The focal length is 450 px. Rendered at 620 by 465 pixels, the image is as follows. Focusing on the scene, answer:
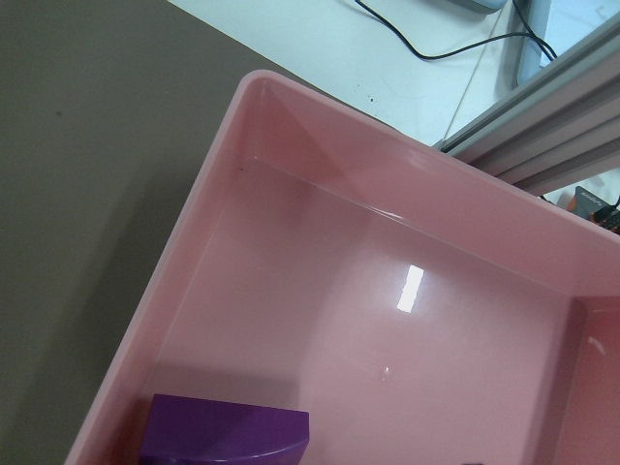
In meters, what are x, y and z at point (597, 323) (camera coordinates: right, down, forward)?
(0.228, 0.070, 0.357)

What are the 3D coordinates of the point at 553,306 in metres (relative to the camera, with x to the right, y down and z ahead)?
(0.195, 0.057, 0.361)

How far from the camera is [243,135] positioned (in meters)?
0.275

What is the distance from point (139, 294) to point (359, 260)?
0.155 meters

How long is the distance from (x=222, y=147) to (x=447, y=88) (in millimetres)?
366

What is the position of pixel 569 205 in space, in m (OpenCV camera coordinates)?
(0.285, -0.032, 0.496)

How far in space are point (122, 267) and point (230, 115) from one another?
13.8 cm

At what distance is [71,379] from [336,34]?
0.416 metres

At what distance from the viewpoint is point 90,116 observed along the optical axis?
31.2 centimetres

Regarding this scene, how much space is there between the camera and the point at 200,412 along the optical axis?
0.264 m

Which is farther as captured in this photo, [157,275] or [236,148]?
[236,148]

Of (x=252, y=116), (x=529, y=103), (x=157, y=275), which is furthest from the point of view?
(x=252, y=116)

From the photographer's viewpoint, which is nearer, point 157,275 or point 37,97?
point 157,275

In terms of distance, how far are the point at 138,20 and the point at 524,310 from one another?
36.9 cm

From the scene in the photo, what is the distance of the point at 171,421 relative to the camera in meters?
0.256

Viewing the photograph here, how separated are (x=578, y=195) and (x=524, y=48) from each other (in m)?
0.175

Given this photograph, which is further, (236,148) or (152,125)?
(152,125)

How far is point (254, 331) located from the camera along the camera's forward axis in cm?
30.9

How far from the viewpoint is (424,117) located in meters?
0.497

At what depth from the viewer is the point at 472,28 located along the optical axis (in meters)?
0.532

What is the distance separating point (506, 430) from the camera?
0.335m

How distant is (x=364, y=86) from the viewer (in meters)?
0.489

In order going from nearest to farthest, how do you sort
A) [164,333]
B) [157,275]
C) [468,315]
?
1. [157,275]
2. [164,333]
3. [468,315]
